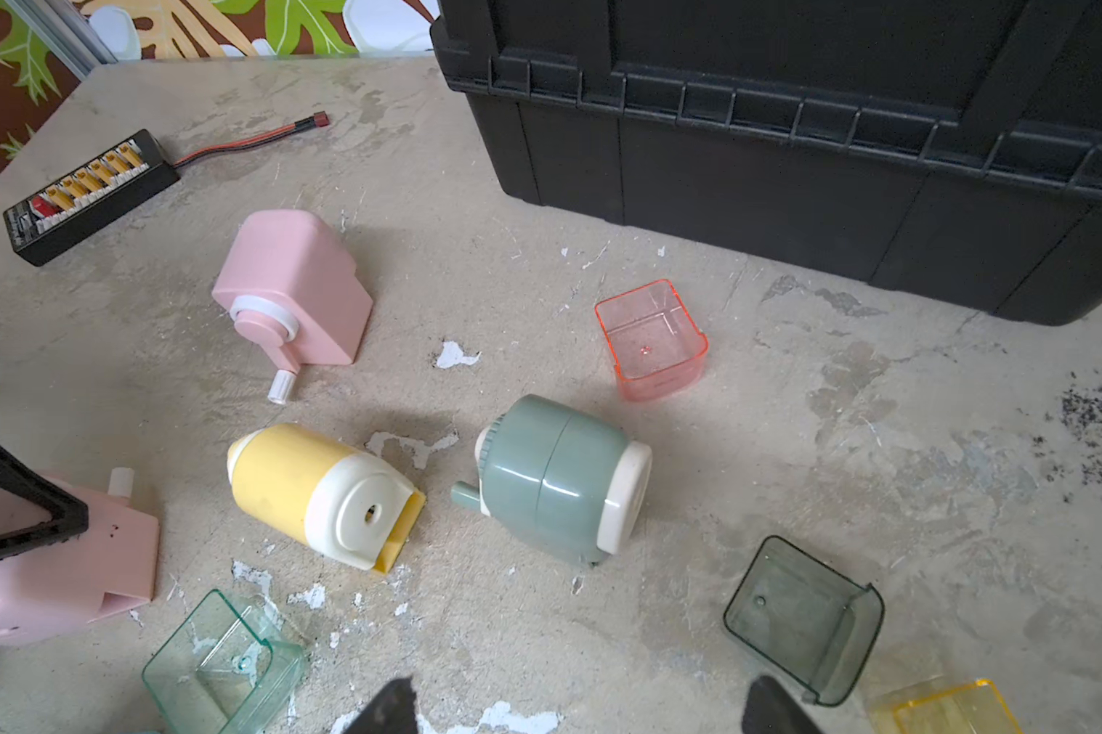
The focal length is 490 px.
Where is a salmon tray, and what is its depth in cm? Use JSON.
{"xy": [652, 340], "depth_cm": 32.3}
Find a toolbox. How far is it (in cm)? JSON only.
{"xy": [863, 106], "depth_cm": 22.6}
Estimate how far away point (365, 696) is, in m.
0.260
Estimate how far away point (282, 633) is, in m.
0.279
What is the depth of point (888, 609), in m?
0.244
